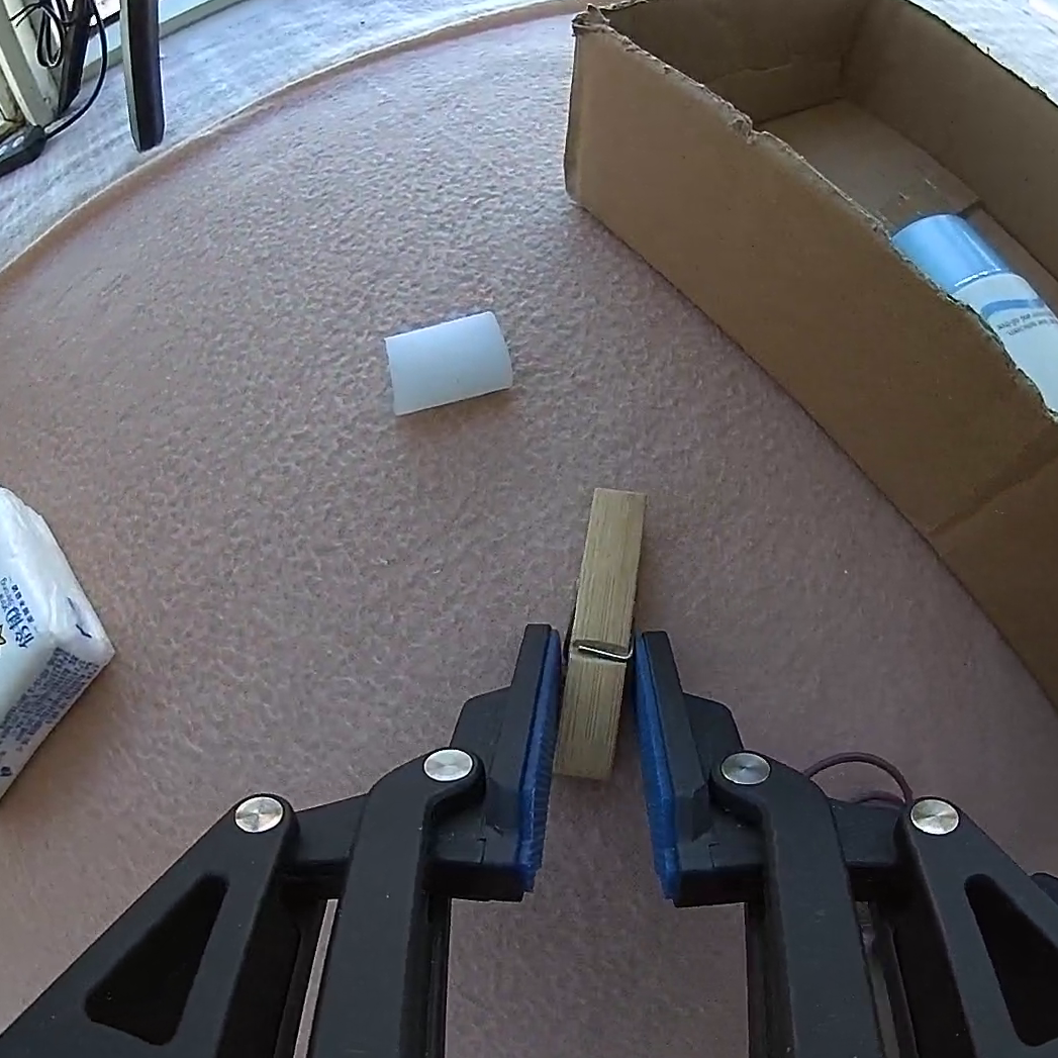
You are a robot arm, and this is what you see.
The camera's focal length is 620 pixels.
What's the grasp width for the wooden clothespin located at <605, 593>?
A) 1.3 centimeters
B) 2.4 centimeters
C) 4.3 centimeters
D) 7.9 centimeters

A

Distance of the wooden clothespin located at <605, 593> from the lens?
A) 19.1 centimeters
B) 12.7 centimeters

B

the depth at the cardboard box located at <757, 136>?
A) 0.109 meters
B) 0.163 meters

A

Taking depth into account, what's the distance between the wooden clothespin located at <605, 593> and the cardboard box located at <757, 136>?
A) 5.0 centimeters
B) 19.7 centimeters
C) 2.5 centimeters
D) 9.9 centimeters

D

